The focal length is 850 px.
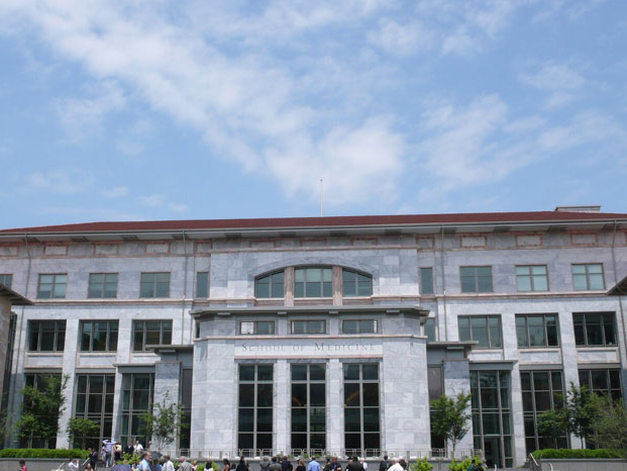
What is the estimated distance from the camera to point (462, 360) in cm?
4445

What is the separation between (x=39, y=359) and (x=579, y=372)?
108 feet

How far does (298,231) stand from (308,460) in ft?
58.3

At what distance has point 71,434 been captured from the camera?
4911 centimetres

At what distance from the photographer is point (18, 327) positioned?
53.0m

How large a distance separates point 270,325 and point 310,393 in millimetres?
3840

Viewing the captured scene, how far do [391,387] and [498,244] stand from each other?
17.1 metres

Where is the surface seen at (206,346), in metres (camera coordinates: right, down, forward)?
(-5.18, 5.34, 41.06)

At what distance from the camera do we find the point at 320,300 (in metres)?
50.6

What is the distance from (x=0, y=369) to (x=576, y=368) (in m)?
33.9

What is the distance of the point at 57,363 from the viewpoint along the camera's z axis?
5243cm

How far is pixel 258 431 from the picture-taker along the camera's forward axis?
3979cm

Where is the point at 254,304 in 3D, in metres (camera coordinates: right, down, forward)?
(-3.50, 4.13, 50.68)

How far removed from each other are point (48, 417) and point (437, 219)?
27.5 m

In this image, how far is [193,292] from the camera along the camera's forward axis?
5312 centimetres

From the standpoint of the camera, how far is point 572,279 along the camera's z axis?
5228cm

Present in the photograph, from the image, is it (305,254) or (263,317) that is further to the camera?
(305,254)

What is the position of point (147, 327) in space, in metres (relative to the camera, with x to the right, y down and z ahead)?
(-10.35, 5.77, 53.01)

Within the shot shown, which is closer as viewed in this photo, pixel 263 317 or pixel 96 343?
pixel 263 317

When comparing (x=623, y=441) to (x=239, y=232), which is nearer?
(x=623, y=441)

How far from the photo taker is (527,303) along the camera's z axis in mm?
51836
